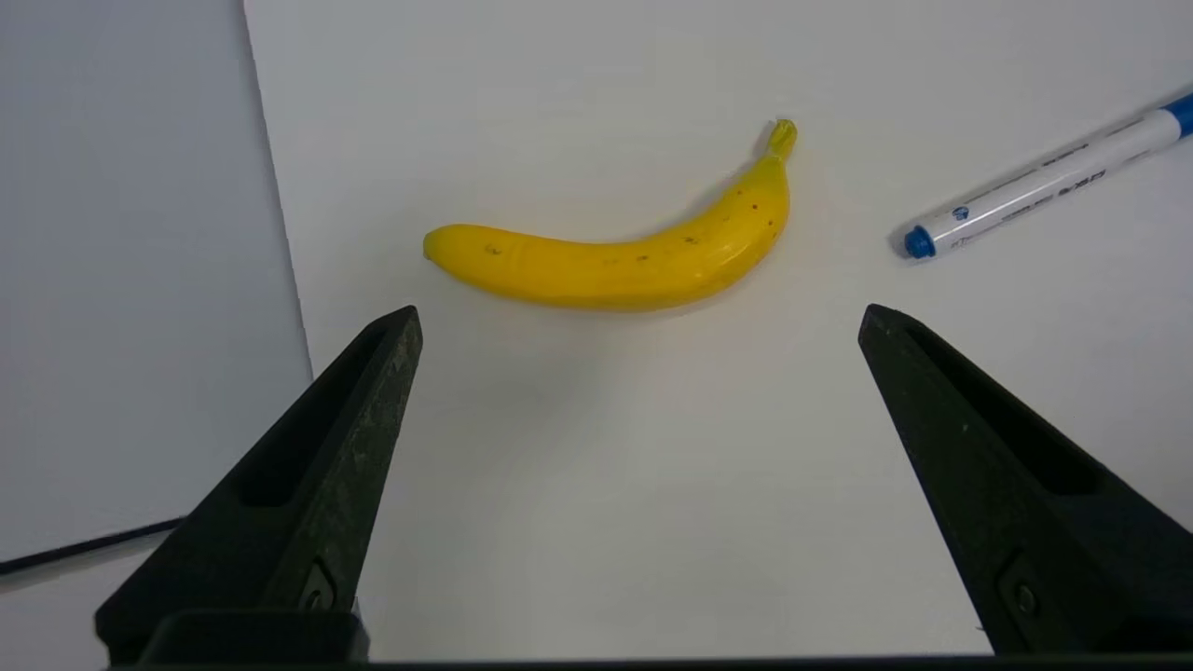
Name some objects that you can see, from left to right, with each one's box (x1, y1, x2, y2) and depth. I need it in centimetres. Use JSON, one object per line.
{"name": "yellow banana", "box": [424, 119, 797, 310], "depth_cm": 26.9}
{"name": "white blue marker", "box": [904, 95, 1193, 259], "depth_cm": 24.7}

